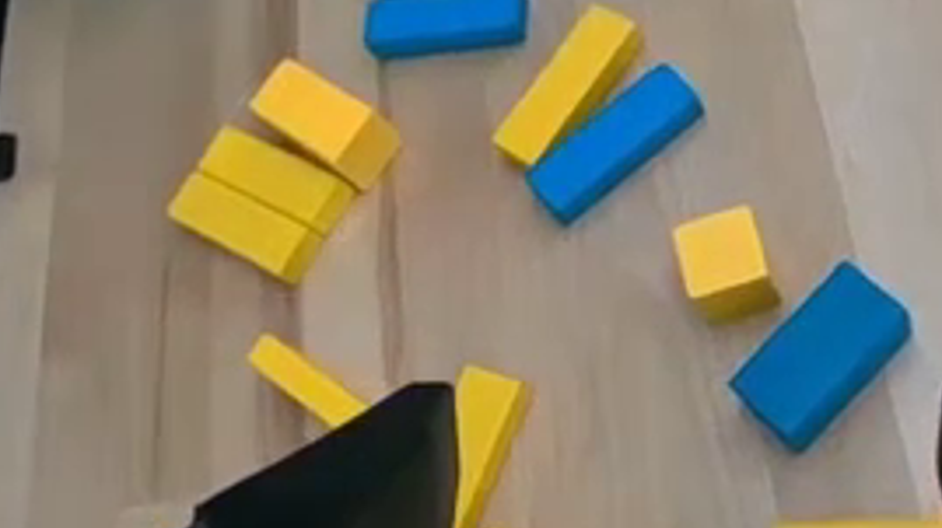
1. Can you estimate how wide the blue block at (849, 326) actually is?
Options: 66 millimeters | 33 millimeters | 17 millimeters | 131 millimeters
33 millimeters
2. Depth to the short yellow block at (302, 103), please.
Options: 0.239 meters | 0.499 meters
0.499 meters
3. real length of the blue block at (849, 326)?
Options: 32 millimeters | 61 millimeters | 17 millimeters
61 millimeters
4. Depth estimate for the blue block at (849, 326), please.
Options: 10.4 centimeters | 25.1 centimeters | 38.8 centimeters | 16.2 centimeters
38.8 centimeters
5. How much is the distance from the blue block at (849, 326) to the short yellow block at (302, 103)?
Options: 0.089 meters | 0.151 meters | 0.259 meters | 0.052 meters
0.259 meters
